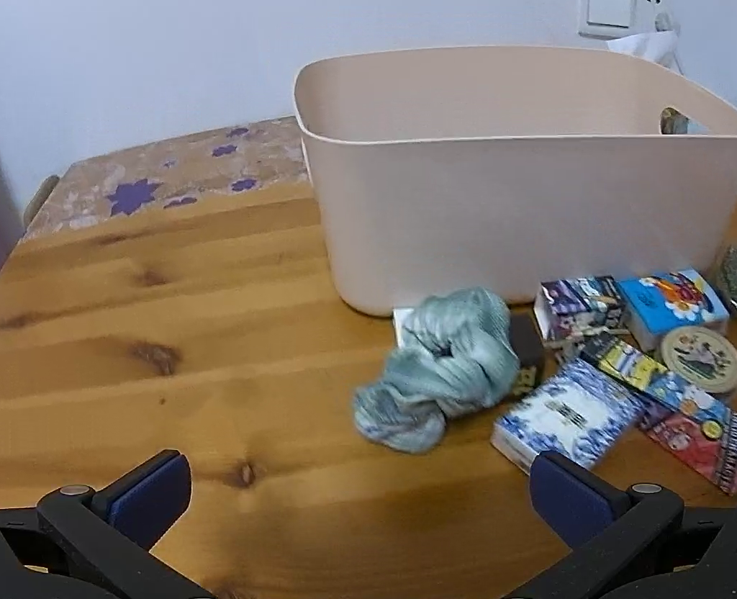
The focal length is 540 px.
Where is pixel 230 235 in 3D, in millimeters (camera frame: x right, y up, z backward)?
(-109, 51, -415)

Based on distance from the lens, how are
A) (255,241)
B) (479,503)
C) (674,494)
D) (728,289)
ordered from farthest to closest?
(255,241)
(728,289)
(479,503)
(674,494)

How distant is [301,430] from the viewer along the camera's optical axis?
0.261 metres

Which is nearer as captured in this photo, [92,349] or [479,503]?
[479,503]

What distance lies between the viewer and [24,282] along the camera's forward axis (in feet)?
1.295

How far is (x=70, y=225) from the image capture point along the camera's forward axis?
1.522 feet

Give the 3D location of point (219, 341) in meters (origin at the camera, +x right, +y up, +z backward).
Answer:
(-0.091, -0.025, -0.318)

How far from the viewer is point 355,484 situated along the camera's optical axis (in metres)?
0.235

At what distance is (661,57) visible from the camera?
48.4 cm

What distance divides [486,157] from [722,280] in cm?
19.9

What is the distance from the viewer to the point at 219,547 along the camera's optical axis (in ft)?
0.693

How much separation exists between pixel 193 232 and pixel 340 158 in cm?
22.2

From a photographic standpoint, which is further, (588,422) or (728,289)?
(728,289)

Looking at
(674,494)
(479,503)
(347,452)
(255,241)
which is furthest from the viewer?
(255,241)

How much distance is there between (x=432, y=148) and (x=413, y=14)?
439mm

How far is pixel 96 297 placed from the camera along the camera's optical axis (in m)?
0.365

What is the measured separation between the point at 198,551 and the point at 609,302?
0.830ft

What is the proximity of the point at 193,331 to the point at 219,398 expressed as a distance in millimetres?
64

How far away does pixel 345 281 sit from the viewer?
30.4 cm

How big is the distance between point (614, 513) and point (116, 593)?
9.0 centimetres

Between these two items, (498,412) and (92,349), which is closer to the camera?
(498,412)

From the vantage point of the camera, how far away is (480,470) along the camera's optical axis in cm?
23.6

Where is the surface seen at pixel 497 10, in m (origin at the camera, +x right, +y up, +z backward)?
(0.161, 0.362, -0.586)
